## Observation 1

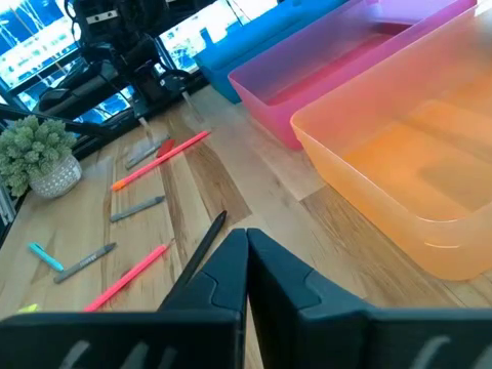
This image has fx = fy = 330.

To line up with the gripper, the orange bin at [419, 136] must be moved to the left in this image.
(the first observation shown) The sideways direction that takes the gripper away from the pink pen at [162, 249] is right.
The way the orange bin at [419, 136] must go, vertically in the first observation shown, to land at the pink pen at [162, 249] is down.
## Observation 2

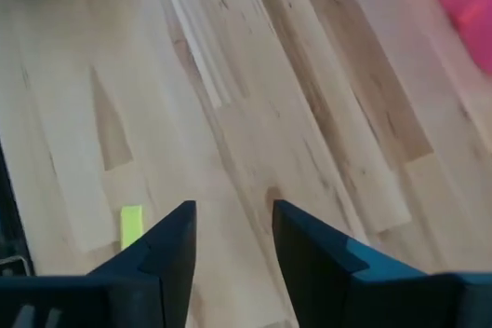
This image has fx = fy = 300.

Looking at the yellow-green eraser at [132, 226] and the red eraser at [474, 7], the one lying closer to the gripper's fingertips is the yellow-green eraser.
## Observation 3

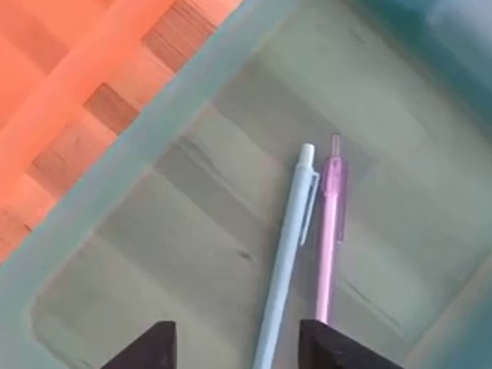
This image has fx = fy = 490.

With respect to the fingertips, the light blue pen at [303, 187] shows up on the right side of the frame.
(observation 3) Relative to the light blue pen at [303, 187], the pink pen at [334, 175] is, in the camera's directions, 15 millimetres right, 5 millimetres up and 1 millimetre back.
